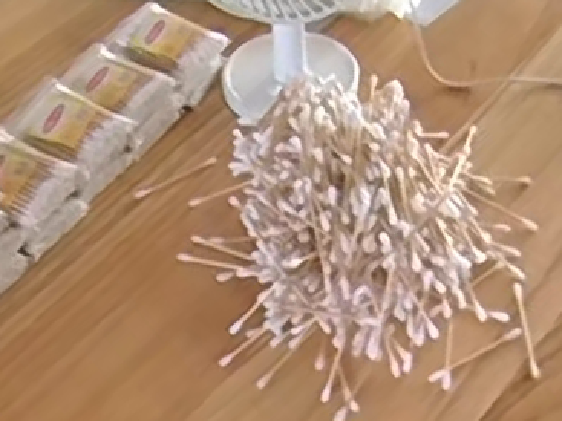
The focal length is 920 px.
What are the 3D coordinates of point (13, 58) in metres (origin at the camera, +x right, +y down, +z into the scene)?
(-0.249, -0.141, 0.835)

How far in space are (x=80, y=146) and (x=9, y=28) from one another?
251 mm

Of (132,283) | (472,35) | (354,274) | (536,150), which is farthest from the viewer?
(472,35)

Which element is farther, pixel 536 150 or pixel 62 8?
pixel 62 8

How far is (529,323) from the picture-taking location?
0.619m

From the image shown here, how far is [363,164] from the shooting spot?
1.933 ft

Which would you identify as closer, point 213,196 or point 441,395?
point 441,395

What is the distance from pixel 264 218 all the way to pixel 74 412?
17.7 centimetres

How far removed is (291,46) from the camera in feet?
2.497

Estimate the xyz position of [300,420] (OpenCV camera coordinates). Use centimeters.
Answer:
(1.2, 12.8, 57.0)

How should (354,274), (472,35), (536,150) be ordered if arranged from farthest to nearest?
(472,35) → (536,150) → (354,274)

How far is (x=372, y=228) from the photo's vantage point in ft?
1.882

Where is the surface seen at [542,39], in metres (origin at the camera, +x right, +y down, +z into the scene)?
(0.238, -0.156, 0.836)

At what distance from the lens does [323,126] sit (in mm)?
610

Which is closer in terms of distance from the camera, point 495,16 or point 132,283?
point 132,283

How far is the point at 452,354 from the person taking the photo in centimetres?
59.7

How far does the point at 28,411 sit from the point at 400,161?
0.286 meters

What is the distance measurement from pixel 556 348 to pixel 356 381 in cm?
13.3

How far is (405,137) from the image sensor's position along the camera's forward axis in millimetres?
612

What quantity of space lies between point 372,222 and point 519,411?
0.144m

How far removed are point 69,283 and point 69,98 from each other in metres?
0.150

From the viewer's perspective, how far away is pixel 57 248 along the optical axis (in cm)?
67.0

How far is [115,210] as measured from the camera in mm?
695
